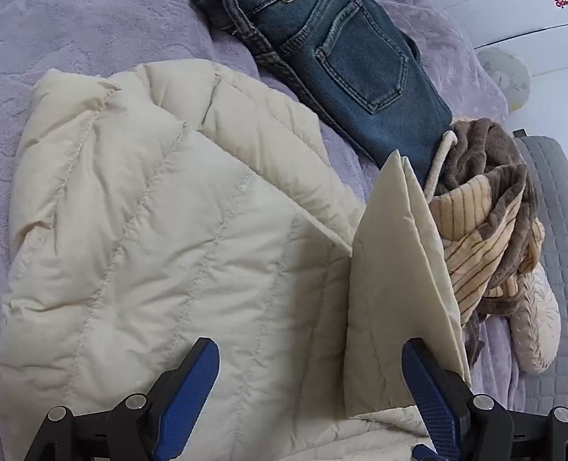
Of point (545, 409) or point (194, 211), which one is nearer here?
point (194, 211)

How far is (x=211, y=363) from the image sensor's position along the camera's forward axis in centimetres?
10.8

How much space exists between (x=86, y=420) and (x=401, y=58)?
43.1 centimetres

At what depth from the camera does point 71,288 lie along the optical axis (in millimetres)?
89

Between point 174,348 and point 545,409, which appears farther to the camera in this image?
point 545,409

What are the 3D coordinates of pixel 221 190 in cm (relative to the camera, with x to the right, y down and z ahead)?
(-3.0, -1.9, 13.9)

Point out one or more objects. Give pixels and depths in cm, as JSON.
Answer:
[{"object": "jacket", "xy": [397, 280], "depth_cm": 12.9}, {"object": "striped brown-and-tan garment", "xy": [485, 223], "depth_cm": 37.4}]

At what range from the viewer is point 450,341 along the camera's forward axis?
93 millimetres

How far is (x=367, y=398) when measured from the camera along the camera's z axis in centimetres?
14.8

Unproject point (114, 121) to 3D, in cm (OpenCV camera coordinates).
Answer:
(-7.0, -4.7, 10.3)

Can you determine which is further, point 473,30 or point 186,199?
point 473,30

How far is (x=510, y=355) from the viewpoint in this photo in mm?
586

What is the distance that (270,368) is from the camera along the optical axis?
143 millimetres

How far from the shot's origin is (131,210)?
0.107 metres

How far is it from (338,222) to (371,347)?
104mm

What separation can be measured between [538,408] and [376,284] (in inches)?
42.94

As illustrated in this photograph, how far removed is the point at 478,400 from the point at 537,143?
1.687m

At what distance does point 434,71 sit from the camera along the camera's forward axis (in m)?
0.508
